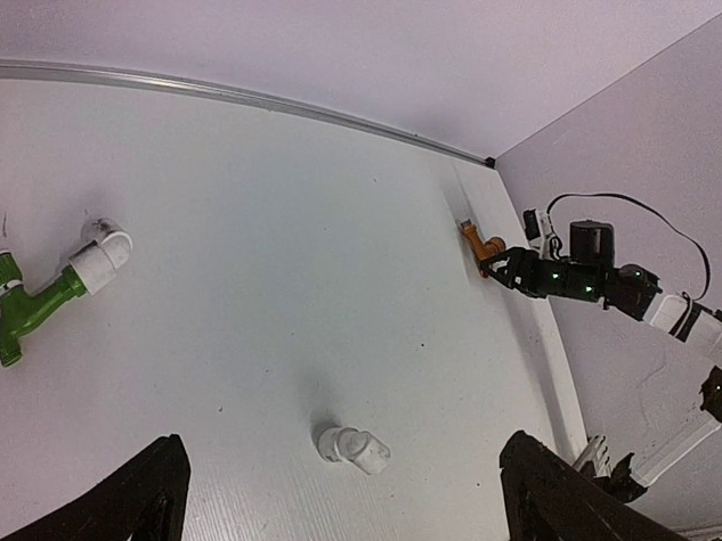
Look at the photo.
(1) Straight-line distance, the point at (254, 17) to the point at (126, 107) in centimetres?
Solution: 18.7
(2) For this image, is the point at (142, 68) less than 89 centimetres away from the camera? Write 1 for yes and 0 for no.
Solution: 1
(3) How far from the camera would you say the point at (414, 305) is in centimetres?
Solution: 52.7
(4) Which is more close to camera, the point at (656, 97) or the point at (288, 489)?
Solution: point at (288, 489)
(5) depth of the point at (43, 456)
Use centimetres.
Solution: 20.6
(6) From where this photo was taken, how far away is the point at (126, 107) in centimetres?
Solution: 35.8
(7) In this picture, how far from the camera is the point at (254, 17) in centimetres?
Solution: 38.9
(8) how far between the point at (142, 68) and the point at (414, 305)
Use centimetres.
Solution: 48.4
